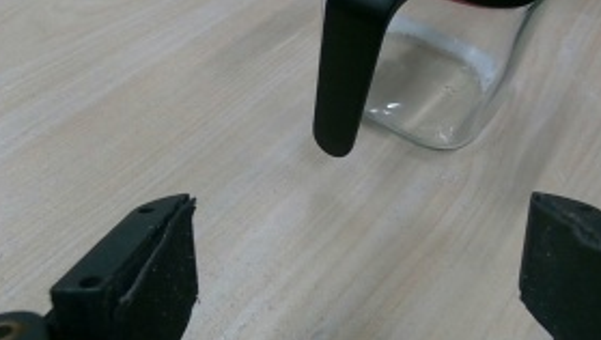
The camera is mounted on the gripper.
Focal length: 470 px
Let me check the distance from the point at (345, 186) to the jar seen at (449, 59).
A) 1.0 centimeters B) 5.9 centimeters C) 1.8 centimeters D) 3.2 centimeters
-> B
How much is the distance from the point at (474, 315) to the point at (158, 287)?
A) 10.7 centimeters B) 5.5 centimeters C) 21.0 centimeters
-> A
The jar seen at (449, 59) and the point at (158, 287): which one is nearer to the camera?
A) the point at (158, 287) B) the jar seen at (449, 59)
-> A
